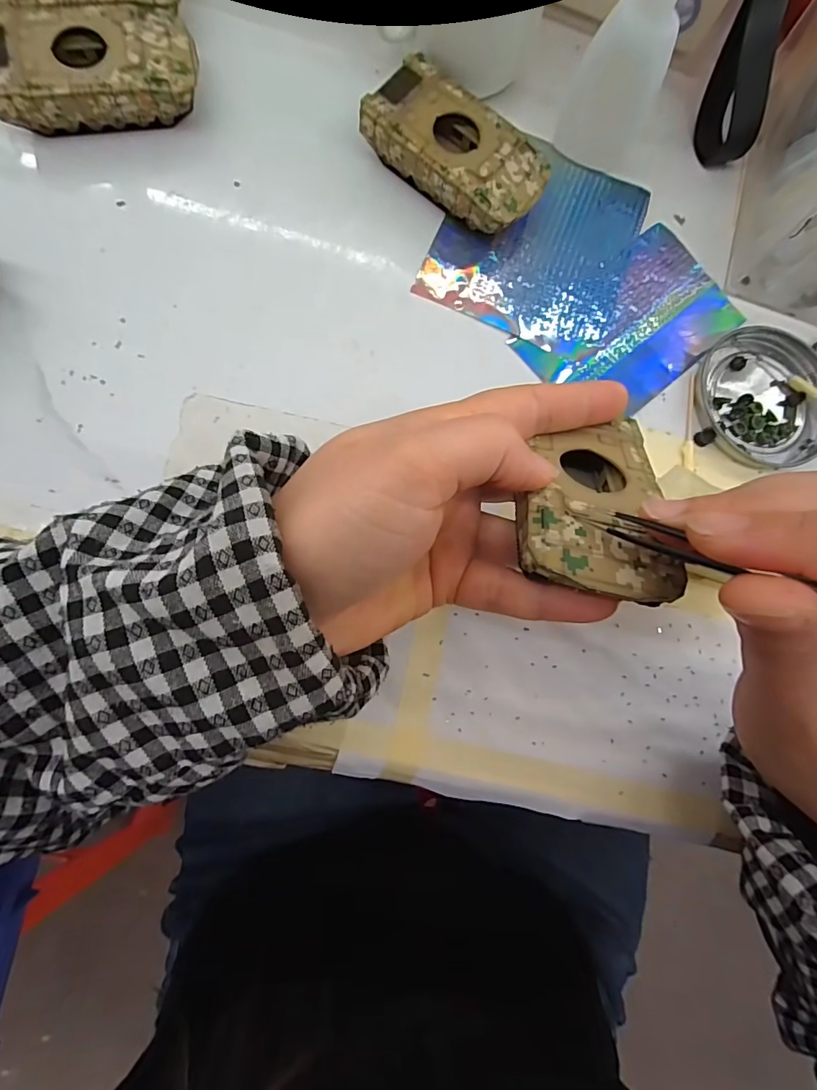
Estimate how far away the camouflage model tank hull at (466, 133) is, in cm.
25.2
